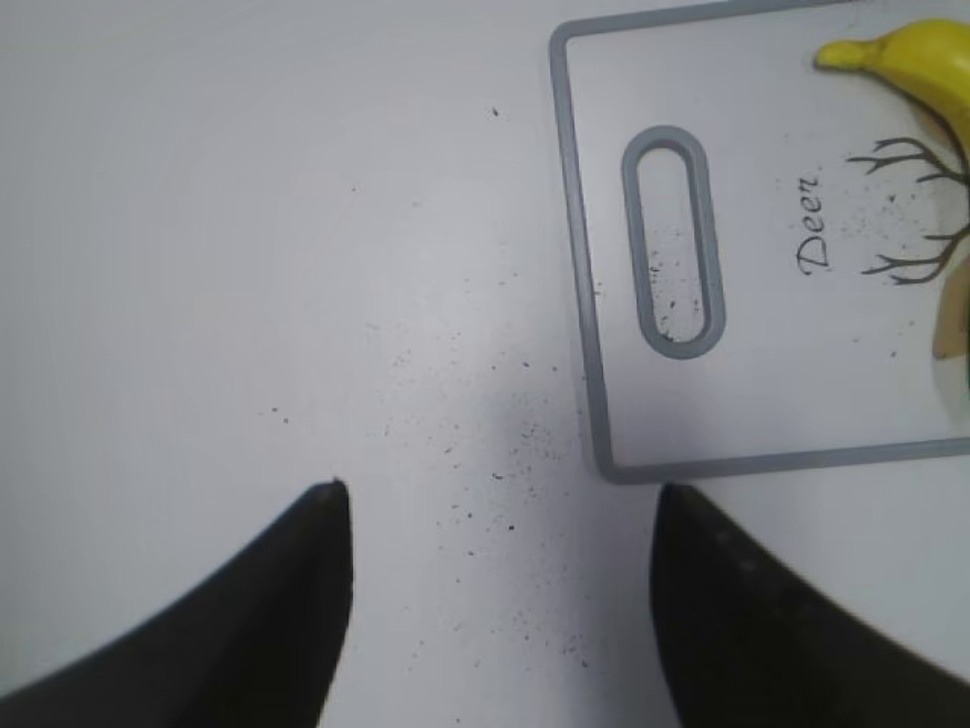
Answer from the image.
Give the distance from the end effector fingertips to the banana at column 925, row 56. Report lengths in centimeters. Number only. 31.6
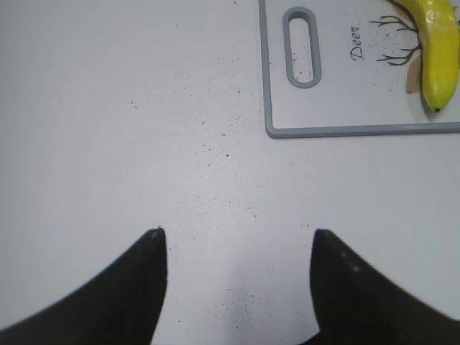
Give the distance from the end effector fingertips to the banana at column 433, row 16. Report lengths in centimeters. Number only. 39.8
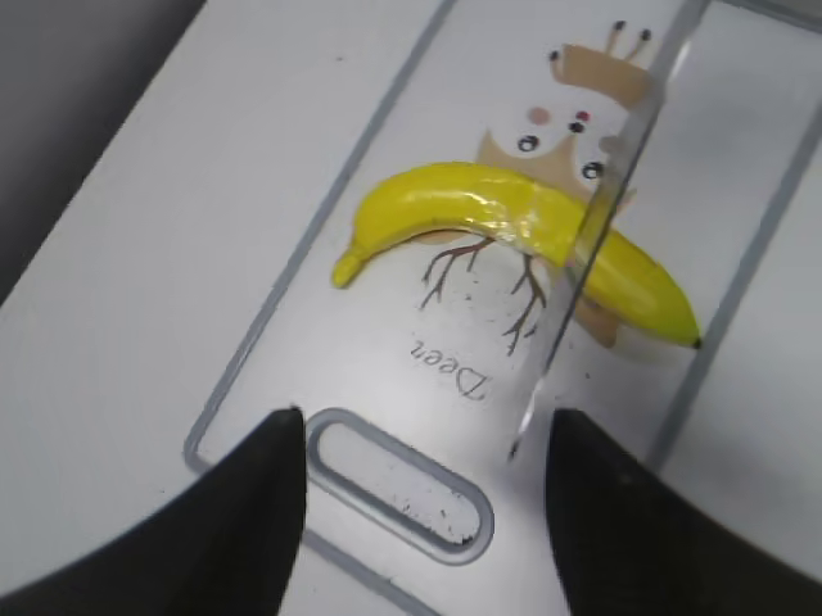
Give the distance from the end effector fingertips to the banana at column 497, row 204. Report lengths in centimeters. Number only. 21.1
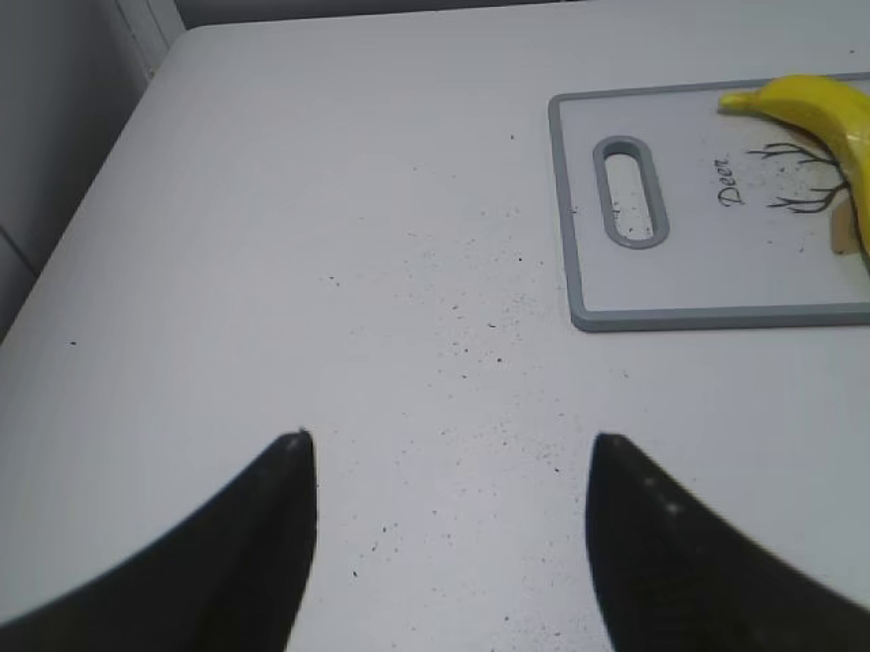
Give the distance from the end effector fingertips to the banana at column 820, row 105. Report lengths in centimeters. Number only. 44.6
